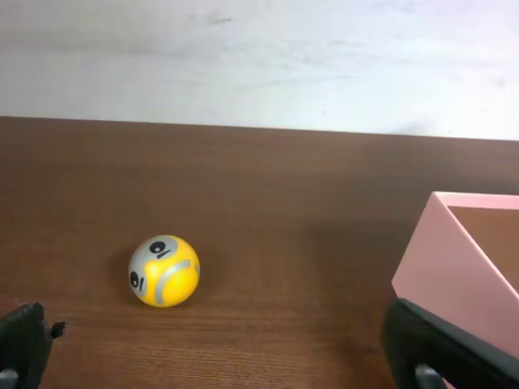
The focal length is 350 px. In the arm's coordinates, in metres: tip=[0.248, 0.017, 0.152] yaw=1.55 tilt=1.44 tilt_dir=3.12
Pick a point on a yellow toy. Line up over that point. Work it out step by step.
Yellow toy: pixel (164, 264)
Where the gripper would land: below the picture
Offset right in the picture ~ -0.040 m
Offset up in the picture ~ 0.138 m
Picture right, in the arm's axes = (cos(yaw), sin(yaw)) = (cos(1.55), sin(1.55)) = (0.021, 1.000)
Picture up, in the arm's axes = (-sin(yaw), cos(yaw)) = (-1.000, 0.021)
Move = offset right * picture right + offset up * picture up = -0.040 * (0.021, 1.000) + 0.138 * (-1.000, 0.021) = (-0.139, -0.037) m
New position = tip + move = (0.248, 0.017) + (-0.139, -0.037) = (0.109, -0.020) m
Length of the move = sqrt((-0.139)**2 + (-0.037)**2) = 0.144 m
Already lined up (within 0.02 m)? 0.144 >= 0.02, so no
